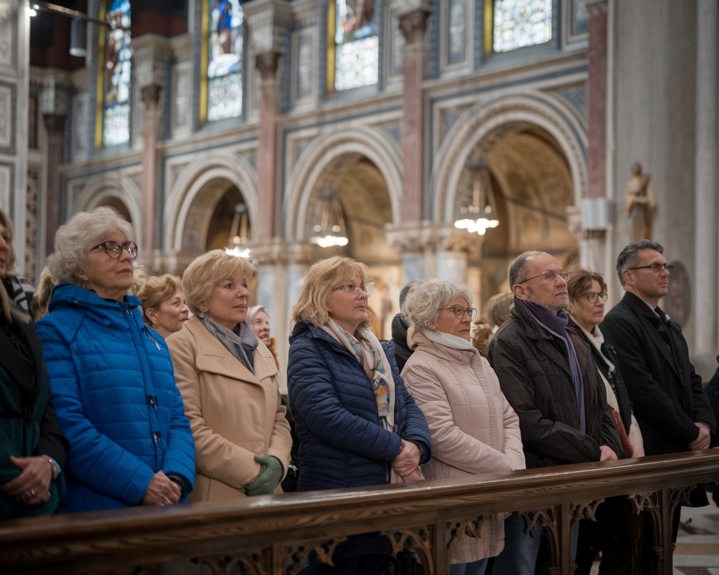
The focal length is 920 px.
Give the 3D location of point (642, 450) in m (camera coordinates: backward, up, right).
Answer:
(-4.23, -0.75, 1.30)

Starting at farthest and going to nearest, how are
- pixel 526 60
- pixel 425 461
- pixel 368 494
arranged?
pixel 526 60, pixel 425 461, pixel 368 494

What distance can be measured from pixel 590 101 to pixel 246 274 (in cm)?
921

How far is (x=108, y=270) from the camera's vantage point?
289 cm

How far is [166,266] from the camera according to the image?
18.0 meters

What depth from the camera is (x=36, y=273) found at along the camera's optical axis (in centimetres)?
1948

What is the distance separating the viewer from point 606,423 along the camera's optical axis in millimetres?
3955

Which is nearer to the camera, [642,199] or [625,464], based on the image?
[625,464]

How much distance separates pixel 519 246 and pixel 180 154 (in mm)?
6674

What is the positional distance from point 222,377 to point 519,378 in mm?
1249

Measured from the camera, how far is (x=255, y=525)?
7.73 feet

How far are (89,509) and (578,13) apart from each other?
10868mm

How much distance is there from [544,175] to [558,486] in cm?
1369

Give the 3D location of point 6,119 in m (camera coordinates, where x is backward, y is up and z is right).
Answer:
(-9.81, 1.79, -3.75)

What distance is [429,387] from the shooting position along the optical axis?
11.5 feet

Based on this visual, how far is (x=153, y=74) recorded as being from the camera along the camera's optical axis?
18094 mm

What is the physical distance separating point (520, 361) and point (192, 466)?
59.1 inches

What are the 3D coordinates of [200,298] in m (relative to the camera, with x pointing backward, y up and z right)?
(-3.34, -0.04, -0.57)

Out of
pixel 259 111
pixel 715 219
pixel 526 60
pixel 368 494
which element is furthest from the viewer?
pixel 259 111

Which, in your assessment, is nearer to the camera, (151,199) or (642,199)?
(642,199)

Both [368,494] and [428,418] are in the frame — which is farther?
[428,418]

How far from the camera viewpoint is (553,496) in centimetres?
312

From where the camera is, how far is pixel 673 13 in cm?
992
